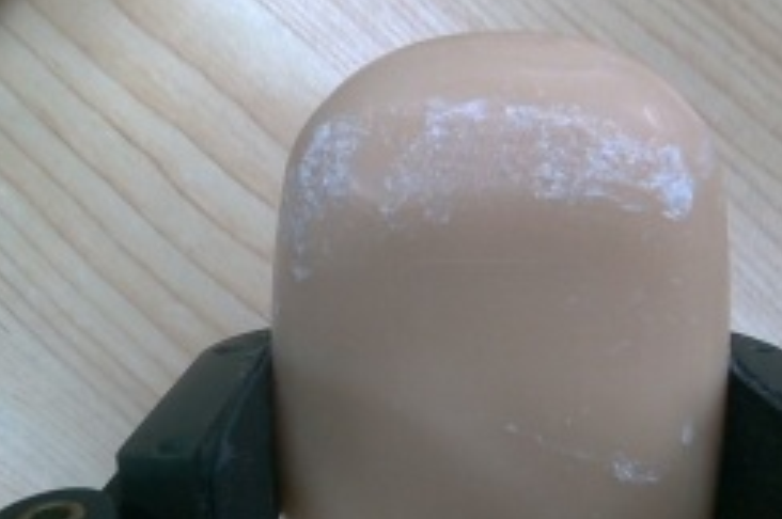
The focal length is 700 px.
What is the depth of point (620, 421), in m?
0.077
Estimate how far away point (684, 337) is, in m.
0.077
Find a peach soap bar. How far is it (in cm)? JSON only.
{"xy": [501, 251], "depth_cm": 7.3}
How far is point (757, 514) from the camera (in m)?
0.082
